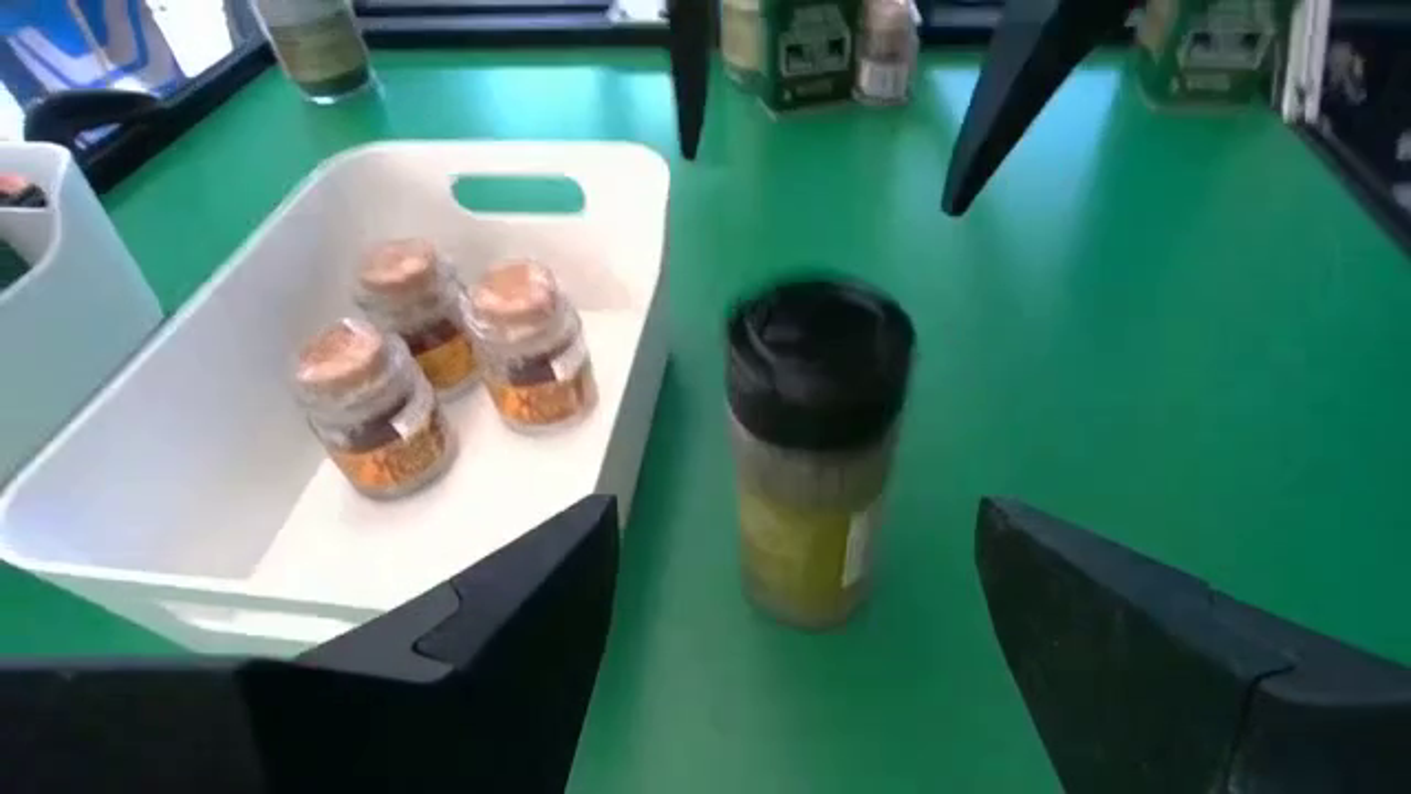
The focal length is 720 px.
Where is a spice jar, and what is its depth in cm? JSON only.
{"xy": [816, 453], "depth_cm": 16.0}
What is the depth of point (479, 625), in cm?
6.5
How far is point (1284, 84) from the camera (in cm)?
42.8
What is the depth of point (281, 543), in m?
0.252
